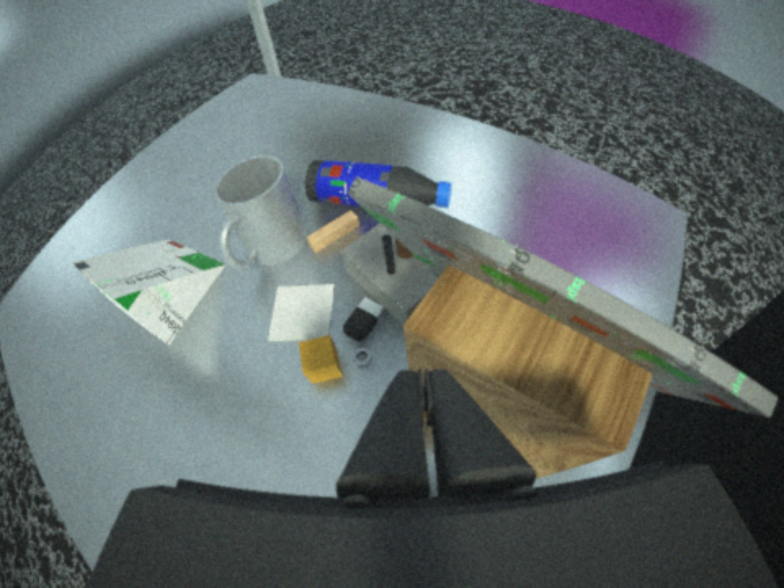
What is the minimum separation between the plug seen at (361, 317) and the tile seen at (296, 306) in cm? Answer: 1.5 centimeters.
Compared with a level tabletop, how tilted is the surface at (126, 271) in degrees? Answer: 40°.
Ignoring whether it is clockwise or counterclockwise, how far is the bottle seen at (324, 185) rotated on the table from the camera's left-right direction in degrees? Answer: 15°.
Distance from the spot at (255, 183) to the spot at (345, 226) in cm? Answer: 11.6 centimeters.
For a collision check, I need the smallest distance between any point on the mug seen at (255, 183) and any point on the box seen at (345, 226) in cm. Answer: 0.8 centimeters.
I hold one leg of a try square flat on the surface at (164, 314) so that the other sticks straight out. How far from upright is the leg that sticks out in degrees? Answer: 90°.
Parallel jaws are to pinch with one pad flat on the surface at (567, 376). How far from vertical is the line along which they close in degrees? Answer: 0°.
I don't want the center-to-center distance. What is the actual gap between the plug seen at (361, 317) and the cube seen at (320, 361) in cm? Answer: 1.5 centimeters.
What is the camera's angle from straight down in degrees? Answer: 32°.
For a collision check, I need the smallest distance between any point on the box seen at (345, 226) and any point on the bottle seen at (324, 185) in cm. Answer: 0.9 centimeters.
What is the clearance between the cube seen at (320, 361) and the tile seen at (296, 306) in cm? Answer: 1.0 centimeters.
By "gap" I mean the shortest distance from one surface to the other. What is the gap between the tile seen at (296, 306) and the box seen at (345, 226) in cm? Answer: 4.4 centimeters.
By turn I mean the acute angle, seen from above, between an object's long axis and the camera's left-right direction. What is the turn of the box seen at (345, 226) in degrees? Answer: 38°.
